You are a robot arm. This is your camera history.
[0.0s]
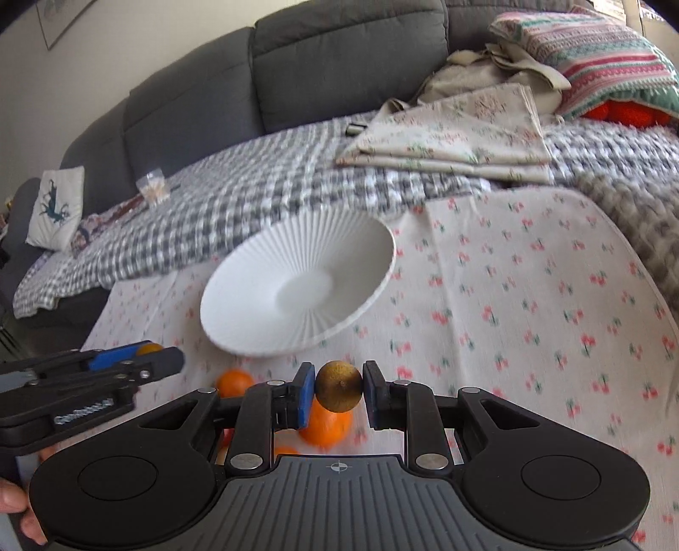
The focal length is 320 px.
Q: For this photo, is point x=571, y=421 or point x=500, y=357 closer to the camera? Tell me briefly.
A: Point x=571, y=421 is nearer.
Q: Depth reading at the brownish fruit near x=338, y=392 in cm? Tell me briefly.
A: Somewhere near 13.1 centimeters.
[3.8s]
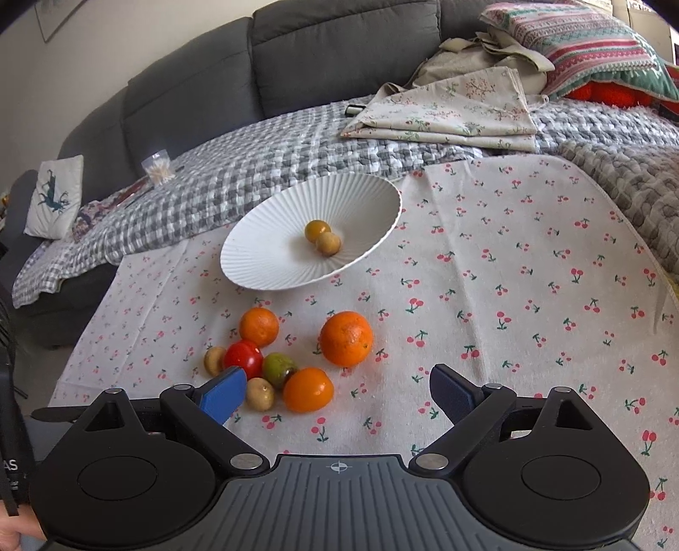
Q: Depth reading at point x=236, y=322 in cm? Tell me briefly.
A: Close to 32.1 centimeters.
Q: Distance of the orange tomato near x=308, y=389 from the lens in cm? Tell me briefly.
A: 21.9 centimeters, roughly.
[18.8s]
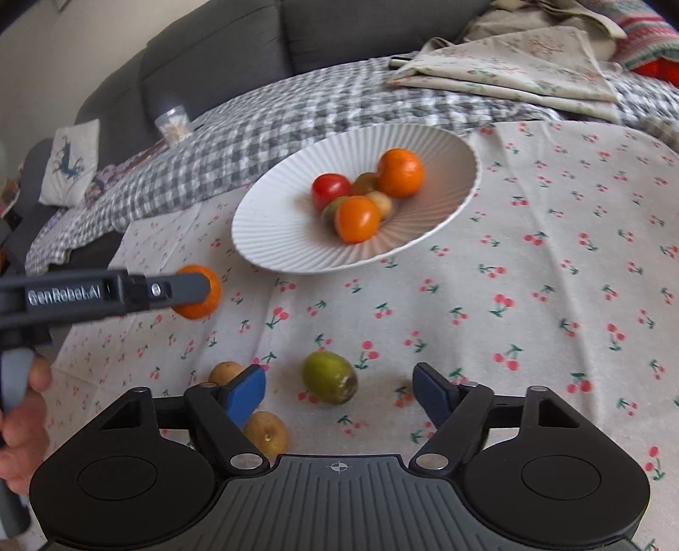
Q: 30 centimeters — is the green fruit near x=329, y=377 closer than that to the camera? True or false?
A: True
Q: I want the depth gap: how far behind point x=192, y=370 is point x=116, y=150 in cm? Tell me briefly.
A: 70.4 centimeters.
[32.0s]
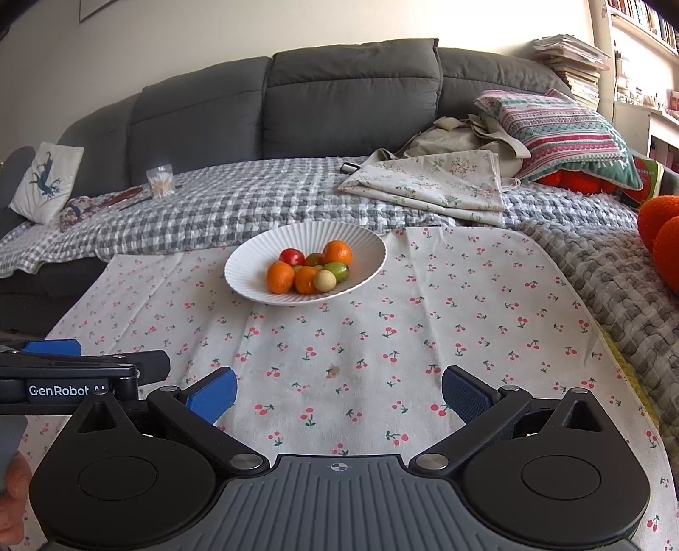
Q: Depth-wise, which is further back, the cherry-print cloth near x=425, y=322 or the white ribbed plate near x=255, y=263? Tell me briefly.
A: The farther one is the white ribbed plate.
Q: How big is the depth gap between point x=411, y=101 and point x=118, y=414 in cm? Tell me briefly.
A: Point x=411, y=101 is 77.4 centimeters farther back.
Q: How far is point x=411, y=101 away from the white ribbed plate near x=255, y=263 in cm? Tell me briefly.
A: Roughly 76.1 centimeters.
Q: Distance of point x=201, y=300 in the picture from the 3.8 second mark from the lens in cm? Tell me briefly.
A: 37.7 centimeters, roughly.
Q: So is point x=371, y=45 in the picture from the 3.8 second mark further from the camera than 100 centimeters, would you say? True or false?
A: False
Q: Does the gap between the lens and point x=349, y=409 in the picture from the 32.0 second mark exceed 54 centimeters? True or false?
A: False
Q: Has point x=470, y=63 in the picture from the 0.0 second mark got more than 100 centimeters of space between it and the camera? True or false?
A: False
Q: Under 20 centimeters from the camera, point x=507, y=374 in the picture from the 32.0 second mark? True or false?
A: False
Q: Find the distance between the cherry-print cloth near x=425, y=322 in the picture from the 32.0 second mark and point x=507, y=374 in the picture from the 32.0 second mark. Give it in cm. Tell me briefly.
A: I get 11.3 centimeters.
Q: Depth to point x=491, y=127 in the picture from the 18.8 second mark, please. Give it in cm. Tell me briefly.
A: 27.6 centimeters or so.
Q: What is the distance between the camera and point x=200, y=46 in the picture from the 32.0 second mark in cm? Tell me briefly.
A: Its depth is about 95.3 centimeters.
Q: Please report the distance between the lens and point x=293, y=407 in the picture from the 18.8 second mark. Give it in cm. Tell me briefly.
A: Estimated at 18.0 centimeters.
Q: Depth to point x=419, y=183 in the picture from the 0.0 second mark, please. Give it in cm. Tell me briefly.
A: Looks like 38.7 centimeters.
